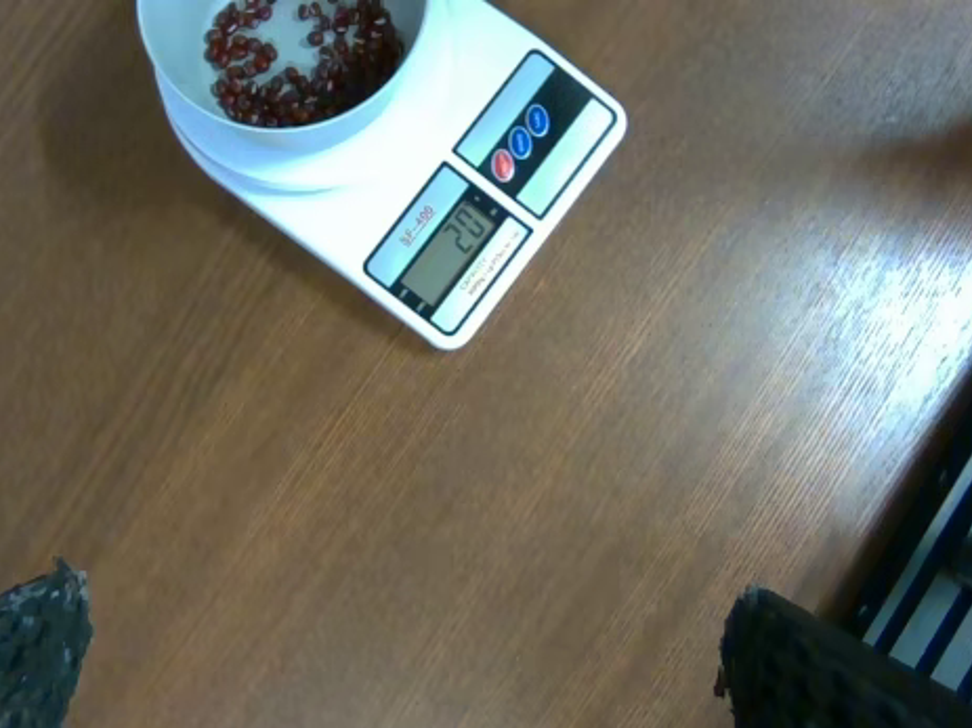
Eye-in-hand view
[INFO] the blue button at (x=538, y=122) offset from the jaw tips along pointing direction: 0.29 m.
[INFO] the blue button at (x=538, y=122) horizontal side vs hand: Right.
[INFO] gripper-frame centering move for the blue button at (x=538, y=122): 0.06 m to the right / 0.04 m up.
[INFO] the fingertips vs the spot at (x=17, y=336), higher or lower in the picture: Lower.
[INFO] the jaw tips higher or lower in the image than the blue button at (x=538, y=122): Lower.
